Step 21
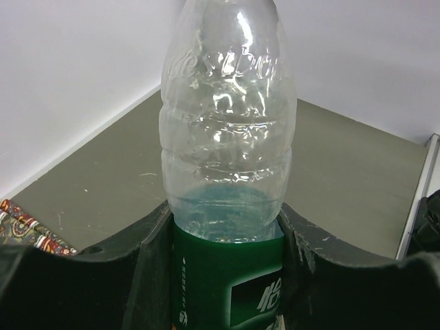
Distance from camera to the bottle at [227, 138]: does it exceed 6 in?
No
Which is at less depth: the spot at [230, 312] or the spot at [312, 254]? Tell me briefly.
Should be the spot at [312, 254].
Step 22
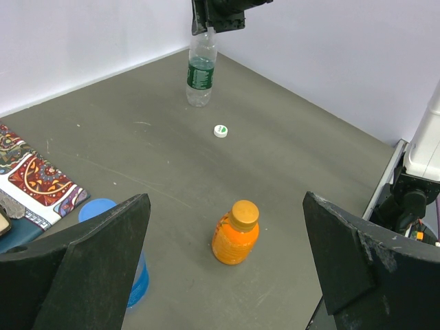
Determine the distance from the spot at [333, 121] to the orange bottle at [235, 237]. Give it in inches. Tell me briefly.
Straight line: 21.2 in.
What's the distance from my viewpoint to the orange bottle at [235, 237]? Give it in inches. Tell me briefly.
The orange bottle at [235, 237] sits about 14.9 in away.
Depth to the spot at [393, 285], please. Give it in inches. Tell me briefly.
I'd say 2.7 in.
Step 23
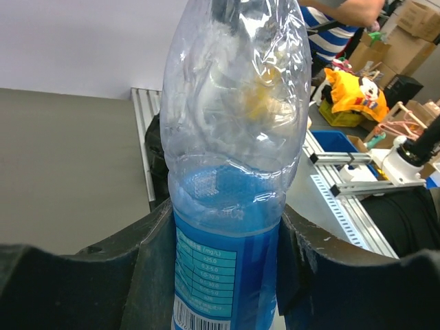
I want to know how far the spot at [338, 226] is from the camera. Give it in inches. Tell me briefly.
27.0 in.
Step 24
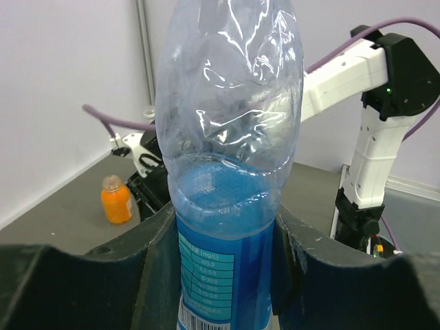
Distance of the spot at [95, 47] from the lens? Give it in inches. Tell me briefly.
30.1 in from the camera.
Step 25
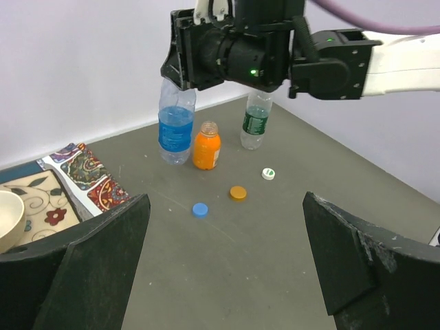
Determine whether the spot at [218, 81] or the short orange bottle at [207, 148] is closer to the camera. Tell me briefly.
The spot at [218, 81], by the look of it.
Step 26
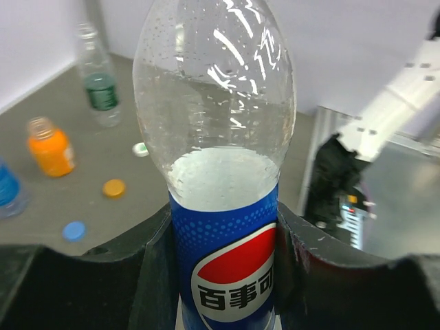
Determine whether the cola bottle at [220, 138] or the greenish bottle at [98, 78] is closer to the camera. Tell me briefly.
The cola bottle is closer to the camera.
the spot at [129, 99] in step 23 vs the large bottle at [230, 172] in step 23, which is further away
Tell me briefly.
Looks like the spot at [129, 99] in step 23.
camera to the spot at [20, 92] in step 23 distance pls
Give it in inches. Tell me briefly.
24.8 in or so.
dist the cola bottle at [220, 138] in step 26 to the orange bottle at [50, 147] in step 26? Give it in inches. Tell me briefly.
Looks like 19.4 in.
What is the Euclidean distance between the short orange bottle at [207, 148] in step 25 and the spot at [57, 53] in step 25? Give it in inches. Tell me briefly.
The distance is about 14.9 in.
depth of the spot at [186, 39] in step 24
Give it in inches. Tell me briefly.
Somewhere near 3.5 in.
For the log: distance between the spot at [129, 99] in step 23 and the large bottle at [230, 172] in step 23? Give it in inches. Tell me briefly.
I'd say 30.5 in.
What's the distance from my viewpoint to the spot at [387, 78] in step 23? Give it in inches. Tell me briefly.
134.7 in from the camera.
